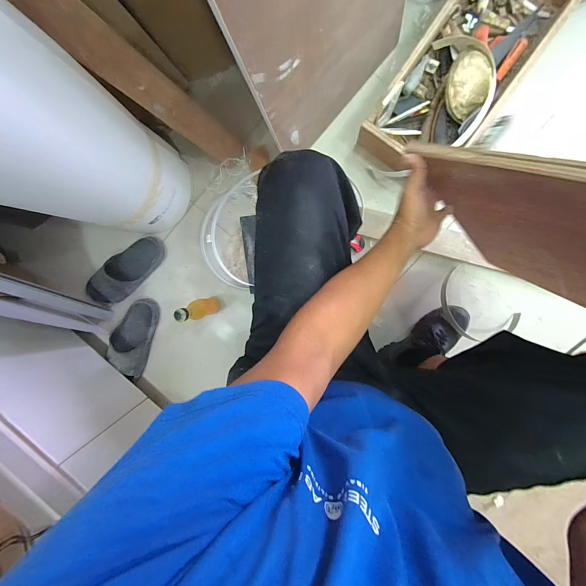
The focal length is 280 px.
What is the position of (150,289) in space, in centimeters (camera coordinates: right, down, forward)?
(-43.2, -1.2, 85.2)

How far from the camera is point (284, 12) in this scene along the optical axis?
0.432 meters

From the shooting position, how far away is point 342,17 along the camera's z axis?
53.8 cm

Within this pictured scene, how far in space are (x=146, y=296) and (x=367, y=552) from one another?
0.858 m

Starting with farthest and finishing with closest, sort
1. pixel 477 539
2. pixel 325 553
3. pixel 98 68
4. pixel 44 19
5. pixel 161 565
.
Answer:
pixel 98 68, pixel 44 19, pixel 477 539, pixel 325 553, pixel 161 565

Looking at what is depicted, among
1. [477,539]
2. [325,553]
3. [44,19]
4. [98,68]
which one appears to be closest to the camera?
[325,553]

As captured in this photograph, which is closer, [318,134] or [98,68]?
[98,68]

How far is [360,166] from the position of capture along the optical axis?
31.51 inches

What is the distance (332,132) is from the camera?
2.559 ft

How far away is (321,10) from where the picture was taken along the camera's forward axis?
48.4 centimetres

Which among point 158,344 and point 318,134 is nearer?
point 318,134

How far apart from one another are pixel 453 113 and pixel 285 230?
1.966 ft

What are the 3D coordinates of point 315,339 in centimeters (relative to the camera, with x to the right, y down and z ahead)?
(2.6, 5.4, 32.7)

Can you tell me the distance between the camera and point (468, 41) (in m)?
0.661

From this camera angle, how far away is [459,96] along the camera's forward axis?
2.201 feet

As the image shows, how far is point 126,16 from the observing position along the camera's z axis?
1.947 ft

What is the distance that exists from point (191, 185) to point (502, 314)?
3.133 ft

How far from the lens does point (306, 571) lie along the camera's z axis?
145 mm

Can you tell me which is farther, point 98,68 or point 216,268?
point 216,268

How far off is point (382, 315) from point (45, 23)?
88.5cm

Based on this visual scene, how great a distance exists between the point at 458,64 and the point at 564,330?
0.723 metres

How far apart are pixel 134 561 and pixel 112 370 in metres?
0.894

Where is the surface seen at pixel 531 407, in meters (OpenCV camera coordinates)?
(0.375, 0.180, 0.440)
